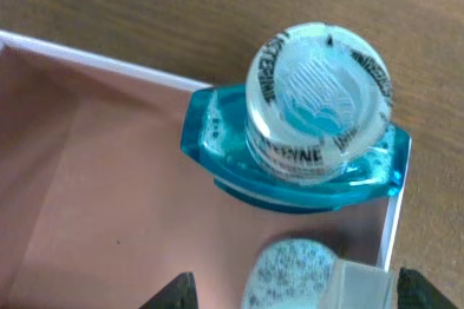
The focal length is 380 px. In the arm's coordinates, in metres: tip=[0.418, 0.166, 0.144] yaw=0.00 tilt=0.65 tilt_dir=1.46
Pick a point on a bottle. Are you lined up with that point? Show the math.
Bottle: at (296, 142)
Where the gripper would land, going straight down: (276, 275)
Gap right in the image ~ 0.000 m
Gap up in the image ~ 0.032 m
Image right, in the arm's axes = (cos(yaw), sin(yaw)) = (cos(0.00), sin(0.00)) = (1.000, 0.000)
Image up, in the arm's axes = (-sin(yaw), cos(yaw)) = (0.000, 1.000)
Move = gap right * image right + gap up * image up = 0.000 * (1.000, 0.000) + 0.032 * (0.000, 1.000) = (0.000, 0.032) m
New position = tip + move = (0.418, 0.166) + (0.000, 0.032) = (0.418, 0.198) m
Distance to move = sqrt(0.000**2 + 0.032**2) = 0.032 m
Lined up (within 0.02 m)? 0.032 >= 0.02, so no
